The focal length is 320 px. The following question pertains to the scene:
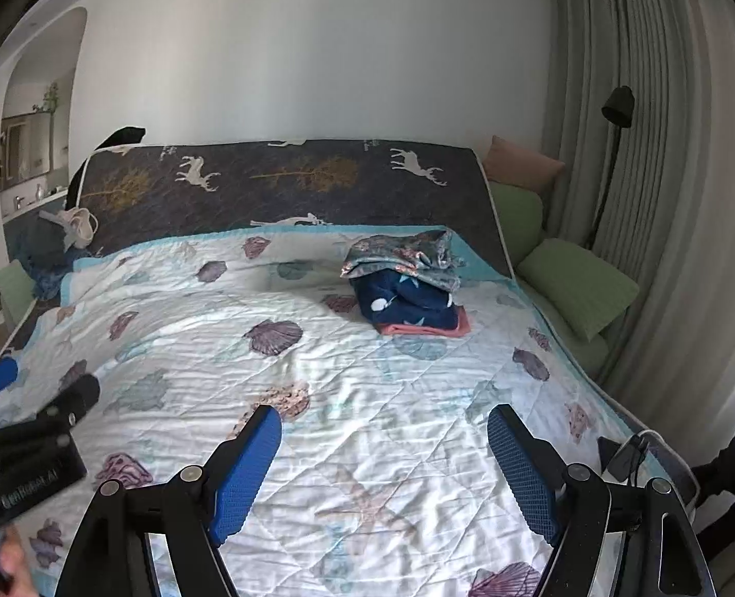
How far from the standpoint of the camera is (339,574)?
18.9cm

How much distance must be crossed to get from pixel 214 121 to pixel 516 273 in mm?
1552

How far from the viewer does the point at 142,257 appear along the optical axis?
0.912m

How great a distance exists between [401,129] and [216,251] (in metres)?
0.992

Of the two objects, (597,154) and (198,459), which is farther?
(597,154)

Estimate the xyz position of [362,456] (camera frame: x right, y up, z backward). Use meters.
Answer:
(-0.007, -0.172, -0.317)

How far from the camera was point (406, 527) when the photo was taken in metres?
0.240

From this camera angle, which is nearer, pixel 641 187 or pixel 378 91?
pixel 641 187

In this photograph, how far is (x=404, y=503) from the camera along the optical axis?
26.5cm

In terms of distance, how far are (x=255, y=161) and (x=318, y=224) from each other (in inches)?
18.30

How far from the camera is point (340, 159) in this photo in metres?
1.251

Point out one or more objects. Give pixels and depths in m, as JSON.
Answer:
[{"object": "quilt", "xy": [383, 400], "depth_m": 0.401}]

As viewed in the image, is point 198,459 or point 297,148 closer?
point 198,459

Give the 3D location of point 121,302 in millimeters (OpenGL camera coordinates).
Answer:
(-673, 6, -680)

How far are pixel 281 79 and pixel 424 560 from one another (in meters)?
1.650

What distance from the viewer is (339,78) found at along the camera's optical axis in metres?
1.218

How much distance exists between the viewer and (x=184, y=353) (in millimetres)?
453

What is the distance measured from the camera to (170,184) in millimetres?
1102
